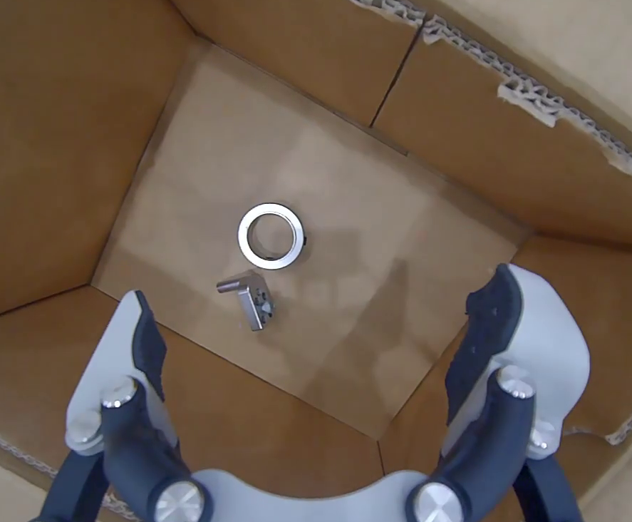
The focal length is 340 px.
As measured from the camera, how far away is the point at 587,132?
10.5 centimetres

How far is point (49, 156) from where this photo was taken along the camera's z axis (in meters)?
0.180

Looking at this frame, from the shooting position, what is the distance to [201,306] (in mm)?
282

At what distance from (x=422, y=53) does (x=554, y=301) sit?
0.307 feet

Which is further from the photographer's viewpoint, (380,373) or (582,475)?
(380,373)

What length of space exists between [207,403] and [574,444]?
0.214 meters

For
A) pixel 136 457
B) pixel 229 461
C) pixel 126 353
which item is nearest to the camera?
pixel 136 457

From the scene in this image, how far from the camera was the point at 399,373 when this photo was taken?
0.283m

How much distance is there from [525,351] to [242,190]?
0.740 feet

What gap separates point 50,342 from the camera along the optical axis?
20.5cm

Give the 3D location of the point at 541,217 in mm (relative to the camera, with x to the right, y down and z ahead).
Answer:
(144, -28, 210)

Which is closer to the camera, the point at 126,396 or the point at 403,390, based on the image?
the point at 126,396

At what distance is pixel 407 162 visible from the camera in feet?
0.828

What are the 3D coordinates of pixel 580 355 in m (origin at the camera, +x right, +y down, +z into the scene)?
(0.067, 0.024, 0.080)

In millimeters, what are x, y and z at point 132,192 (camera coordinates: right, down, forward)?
(-144, -53, 267)

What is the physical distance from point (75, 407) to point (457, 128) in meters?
0.181

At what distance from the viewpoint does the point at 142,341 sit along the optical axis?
0.100 metres

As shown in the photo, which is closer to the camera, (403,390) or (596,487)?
(596,487)

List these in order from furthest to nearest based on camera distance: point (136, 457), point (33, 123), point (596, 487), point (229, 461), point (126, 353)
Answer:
1. point (229, 461)
2. point (33, 123)
3. point (596, 487)
4. point (126, 353)
5. point (136, 457)

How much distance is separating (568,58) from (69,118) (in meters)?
0.223

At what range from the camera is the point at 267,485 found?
0.197 m

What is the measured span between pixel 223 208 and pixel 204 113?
7.0 centimetres

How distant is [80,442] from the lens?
0.077 meters
